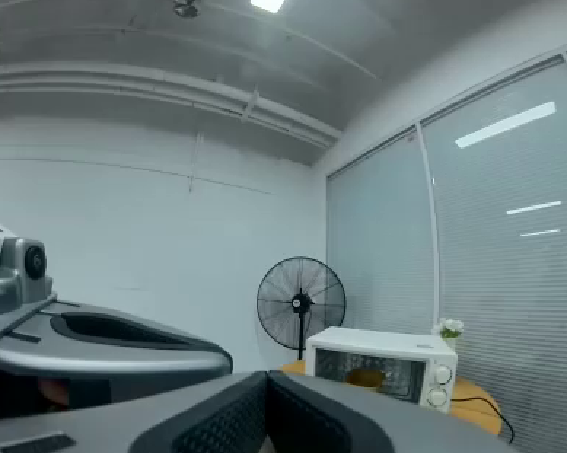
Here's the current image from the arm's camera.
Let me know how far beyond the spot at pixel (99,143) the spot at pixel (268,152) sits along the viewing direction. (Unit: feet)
2.5 feet
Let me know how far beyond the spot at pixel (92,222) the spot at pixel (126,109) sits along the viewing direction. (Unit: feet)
1.0 feet
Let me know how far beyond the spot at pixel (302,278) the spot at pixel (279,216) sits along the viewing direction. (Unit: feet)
1.1 feet
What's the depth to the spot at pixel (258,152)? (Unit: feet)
7.7 feet
